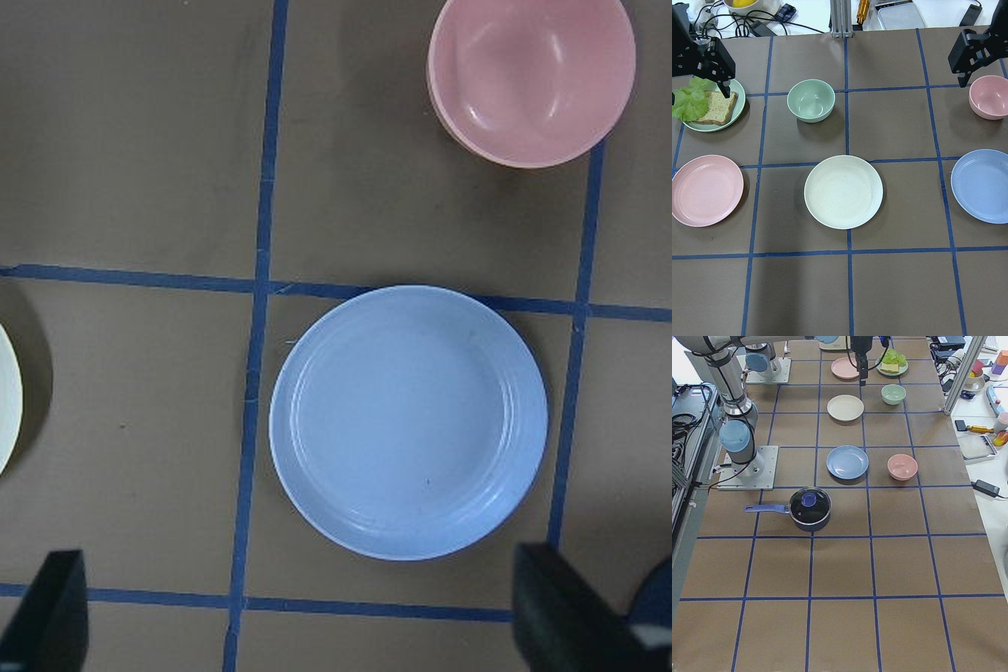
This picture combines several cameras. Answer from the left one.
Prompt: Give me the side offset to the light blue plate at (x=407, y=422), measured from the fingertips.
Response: 109 millimetres to the right

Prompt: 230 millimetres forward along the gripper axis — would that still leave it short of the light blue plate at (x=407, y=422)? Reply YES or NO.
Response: YES

